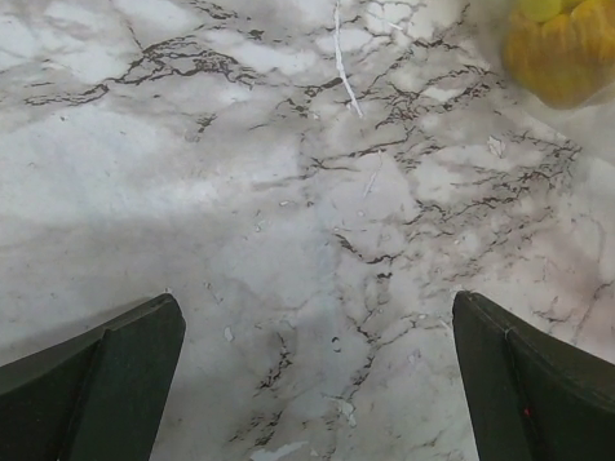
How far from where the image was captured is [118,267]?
0.489 feet

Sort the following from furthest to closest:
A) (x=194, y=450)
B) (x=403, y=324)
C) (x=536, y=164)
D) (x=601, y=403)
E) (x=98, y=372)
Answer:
(x=536, y=164) → (x=403, y=324) → (x=194, y=450) → (x=98, y=372) → (x=601, y=403)

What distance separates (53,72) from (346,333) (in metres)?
0.12

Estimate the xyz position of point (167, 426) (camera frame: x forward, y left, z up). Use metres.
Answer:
(0.153, 0.042, -0.059)

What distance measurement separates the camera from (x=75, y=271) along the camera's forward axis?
0.14m

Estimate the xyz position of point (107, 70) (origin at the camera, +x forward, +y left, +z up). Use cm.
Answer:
(15.0, 5.7, 4.6)

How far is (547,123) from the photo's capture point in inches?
9.42

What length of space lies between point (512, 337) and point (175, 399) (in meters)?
0.10

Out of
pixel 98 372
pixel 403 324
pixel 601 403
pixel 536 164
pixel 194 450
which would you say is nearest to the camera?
pixel 601 403

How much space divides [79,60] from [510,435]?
5.75 inches

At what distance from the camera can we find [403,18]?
200mm

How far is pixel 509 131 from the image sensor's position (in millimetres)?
227

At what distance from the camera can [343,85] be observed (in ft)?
0.61

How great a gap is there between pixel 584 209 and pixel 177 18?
0.21 meters

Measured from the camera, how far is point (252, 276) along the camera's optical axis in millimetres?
168

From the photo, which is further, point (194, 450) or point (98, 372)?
point (194, 450)

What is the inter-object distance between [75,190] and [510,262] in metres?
0.18

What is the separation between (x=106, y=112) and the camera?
0.489ft

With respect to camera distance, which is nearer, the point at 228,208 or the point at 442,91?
the point at 228,208

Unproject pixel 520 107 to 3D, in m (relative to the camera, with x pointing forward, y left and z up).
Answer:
(0.231, -0.099, 0.057)

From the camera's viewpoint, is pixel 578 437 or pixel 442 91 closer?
pixel 578 437

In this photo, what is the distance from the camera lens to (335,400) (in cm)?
18.0

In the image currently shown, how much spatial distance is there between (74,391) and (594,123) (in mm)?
259
